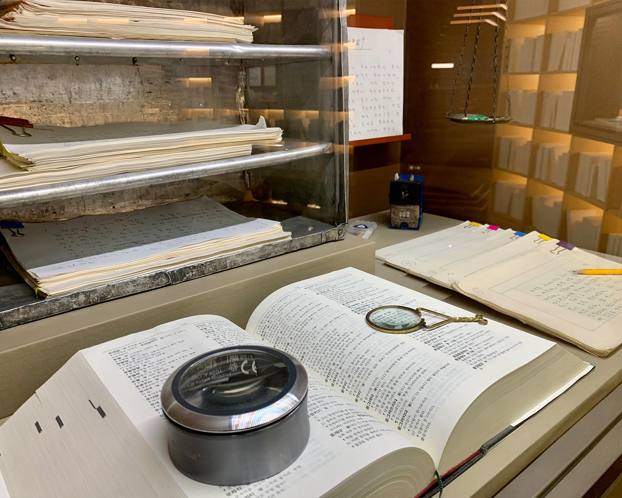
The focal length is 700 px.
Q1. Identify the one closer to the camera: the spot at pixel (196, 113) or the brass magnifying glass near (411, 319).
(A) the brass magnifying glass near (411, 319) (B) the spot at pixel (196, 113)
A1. (A) the brass magnifying glass near (411, 319)

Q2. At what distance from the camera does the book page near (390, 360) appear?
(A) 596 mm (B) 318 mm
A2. (A) 596 mm

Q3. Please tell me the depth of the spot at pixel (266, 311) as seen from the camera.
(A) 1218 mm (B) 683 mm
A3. (B) 683 mm

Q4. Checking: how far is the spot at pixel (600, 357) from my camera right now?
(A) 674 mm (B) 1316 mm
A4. (A) 674 mm

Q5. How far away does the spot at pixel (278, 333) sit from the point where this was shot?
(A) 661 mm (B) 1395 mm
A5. (A) 661 mm

